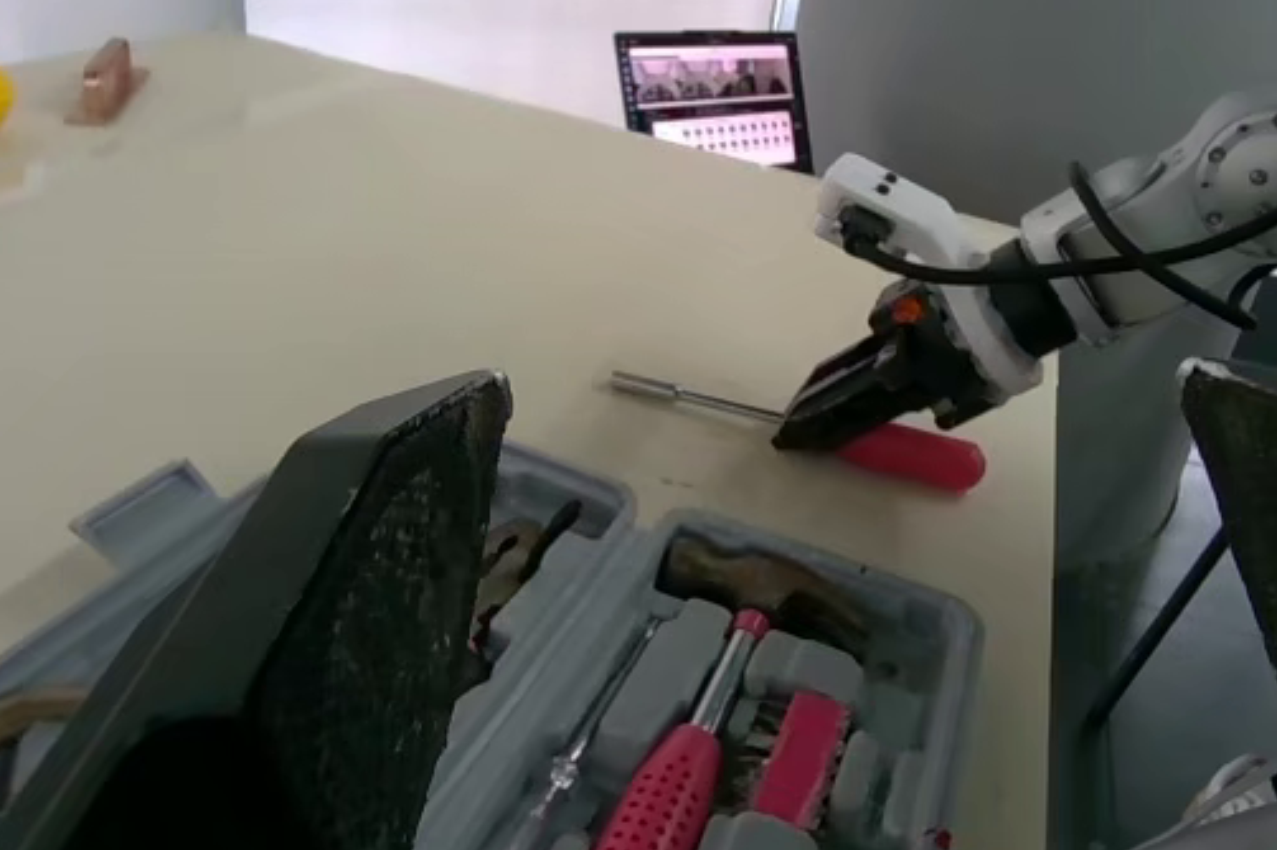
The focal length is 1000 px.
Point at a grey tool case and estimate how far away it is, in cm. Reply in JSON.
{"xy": [569, 622], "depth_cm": 29.7}
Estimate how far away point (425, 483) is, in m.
0.080
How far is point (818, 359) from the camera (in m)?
0.509
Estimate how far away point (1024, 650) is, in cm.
34.1
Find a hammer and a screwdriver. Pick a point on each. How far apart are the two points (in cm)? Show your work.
Hammer: pixel (808, 605), depth ~ 32.4 cm
Screwdriver: pixel (910, 452), depth ~ 42.2 cm
Gap in the image plane ~ 5.9 cm
Depth gap = 42.2 - 32.4 = 9.8 cm
Total distance = sqrt(gap in the image plane**2 + depth gap**2) = sqrt(5.9**2 + 9.8**2) = 11.4 cm
